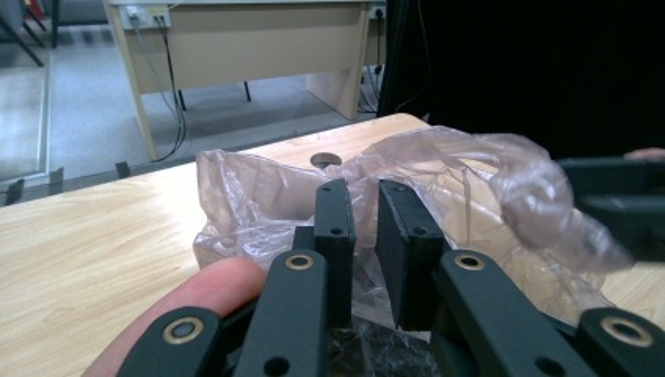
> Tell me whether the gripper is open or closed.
The gripper is partly open, with a narrow gap between its jaws.
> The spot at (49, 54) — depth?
8.6 feet
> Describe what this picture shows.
A black gripper reaches toward a crumpled, translucent plastic bag on a light wooden table, with a person's finger at the lower left and another desk in the background.
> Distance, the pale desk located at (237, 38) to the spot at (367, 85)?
3.8 feet
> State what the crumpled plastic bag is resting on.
On the light wooden table
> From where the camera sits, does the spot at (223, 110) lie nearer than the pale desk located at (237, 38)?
Nope
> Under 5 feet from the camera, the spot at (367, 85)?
Nope
